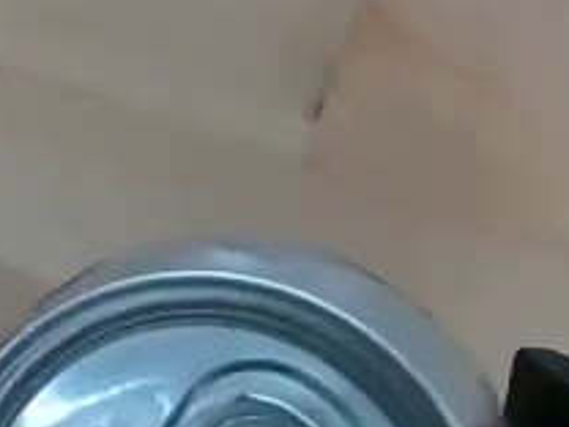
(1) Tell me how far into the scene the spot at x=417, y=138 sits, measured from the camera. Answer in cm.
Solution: 21 cm
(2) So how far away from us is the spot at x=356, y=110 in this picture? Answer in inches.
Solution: 8 in
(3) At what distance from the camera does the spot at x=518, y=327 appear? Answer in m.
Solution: 0.20 m
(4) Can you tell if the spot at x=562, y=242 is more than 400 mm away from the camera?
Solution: no
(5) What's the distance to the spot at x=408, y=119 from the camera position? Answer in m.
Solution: 0.21 m
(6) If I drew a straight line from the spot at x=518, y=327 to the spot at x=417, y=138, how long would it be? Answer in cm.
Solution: 5 cm
